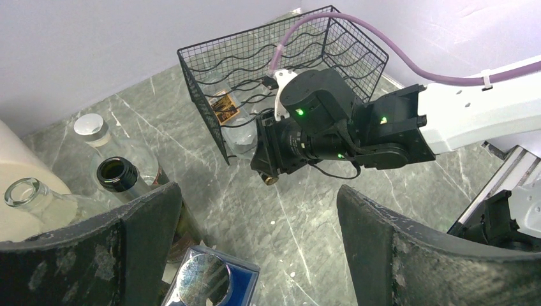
<question>To get the blue boxed bottle located at (x=205, y=280) sliding away from the dark open bottle located at (x=117, y=174), which side of it do I hit, left or right, camera view? Answer in JSON.</question>
<answer>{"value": "left"}</answer>
<question>If you cut out the dark open bottle located at (x=117, y=174) and the blue boxed bottle located at (x=205, y=280) and pasted them in a row keeping their left-to-right order, which would be leftmost, the dark open bottle located at (x=117, y=174) or the blue boxed bottle located at (x=205, y=280)? Answer in JSON.</question>
<answer>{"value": "the dark open bottle"}</answer>
<question>If the image is covered over from the top downward, is the blue boxed bottle located at (x=205, y=280) hidden before the dark open bottle located at (x=117, y=174)? Answer in JSON.</question>
<answer>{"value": "no"}</answer>
<question>Viewing this photo on a small screen that starts at the top and scrolls down, which of the dark open bottle located at (x=117, y=174) or the blue boxed bottle located at (x=205, y=280) comes into view first? Answer in JSON.</question>
<answer>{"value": "the dark open bottle"}</answer>
